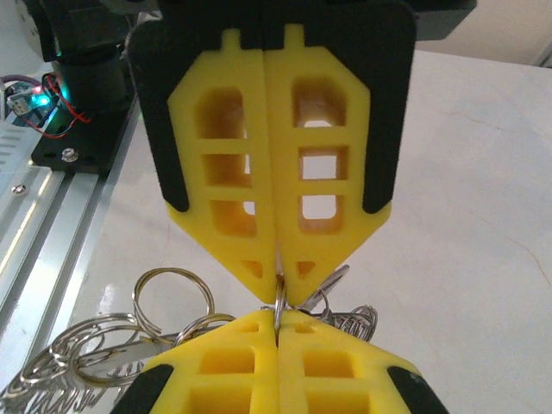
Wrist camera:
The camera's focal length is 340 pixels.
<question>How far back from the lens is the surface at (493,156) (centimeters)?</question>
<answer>43 cm</answer>
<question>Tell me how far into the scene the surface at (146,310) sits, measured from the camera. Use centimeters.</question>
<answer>25 cm</answer>
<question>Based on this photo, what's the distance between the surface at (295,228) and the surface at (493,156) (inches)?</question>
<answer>18 in</answer>
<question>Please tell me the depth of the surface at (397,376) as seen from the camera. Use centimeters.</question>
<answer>6 cm</answer>
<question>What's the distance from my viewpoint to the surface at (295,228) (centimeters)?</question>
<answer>8 cm</answer>
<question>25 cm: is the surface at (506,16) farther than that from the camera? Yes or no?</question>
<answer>yes</answer>
